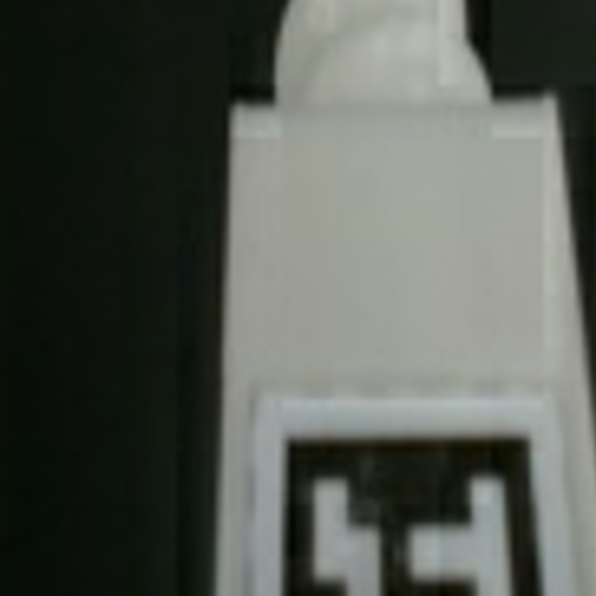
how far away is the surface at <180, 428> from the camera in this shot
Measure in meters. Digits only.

0.190

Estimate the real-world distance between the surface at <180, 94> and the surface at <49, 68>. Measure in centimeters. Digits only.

2.5

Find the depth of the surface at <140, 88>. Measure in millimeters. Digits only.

199

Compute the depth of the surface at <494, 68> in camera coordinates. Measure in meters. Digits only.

0.198

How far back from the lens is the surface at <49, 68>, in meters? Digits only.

0.201

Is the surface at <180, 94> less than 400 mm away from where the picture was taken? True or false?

true

